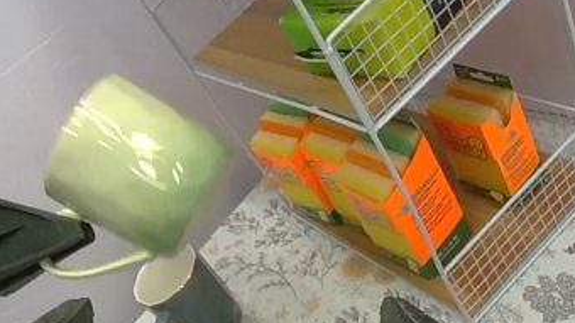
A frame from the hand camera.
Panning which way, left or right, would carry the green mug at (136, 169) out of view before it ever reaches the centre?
right

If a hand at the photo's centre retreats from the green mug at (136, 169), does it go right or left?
right

